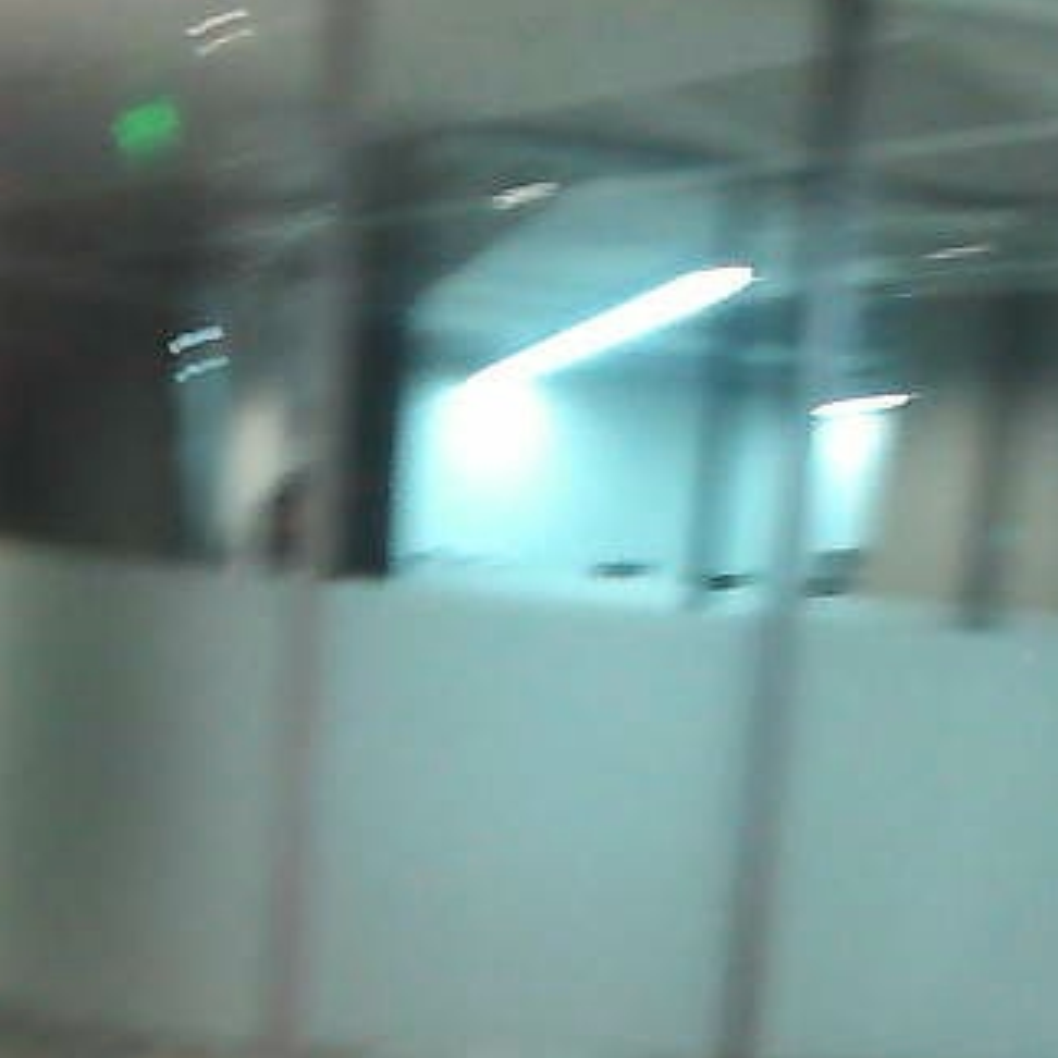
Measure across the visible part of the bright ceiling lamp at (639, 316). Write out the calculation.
Real size ≈ 53.1 cm
Opposite edges: (494, 381), (747, 268)
Size in pixels = √((747 - 494)² + (381 - 268)²) = 277 px
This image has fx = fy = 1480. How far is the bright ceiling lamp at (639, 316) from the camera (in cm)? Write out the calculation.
Depth = focal length × real size / size in pixels = 1480 × 53.1 / 277 = 283.7 cm
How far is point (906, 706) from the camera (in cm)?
285.1
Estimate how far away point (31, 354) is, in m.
2.806
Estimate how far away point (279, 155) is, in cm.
271.3
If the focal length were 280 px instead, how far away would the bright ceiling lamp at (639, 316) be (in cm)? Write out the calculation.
Depth = focal length × real size / size in pixels = 280 × 53.1 / 277 = 53.7 cm
